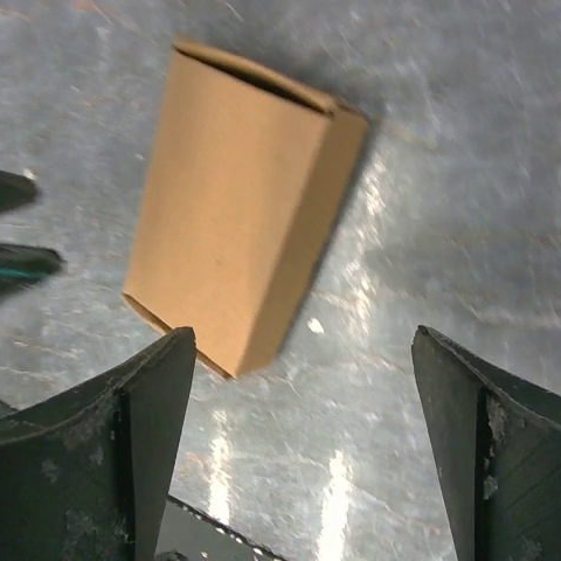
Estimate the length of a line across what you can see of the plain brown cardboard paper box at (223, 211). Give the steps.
Actual size ≈ 8.7 cm
Edge pixels: (146, 183), (321, 248)
Size in the image = √((321 - 146)² + (248 - 183)²) = 187 px
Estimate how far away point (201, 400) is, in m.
0.271
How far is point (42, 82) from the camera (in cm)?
27.6
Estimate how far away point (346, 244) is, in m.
0.205
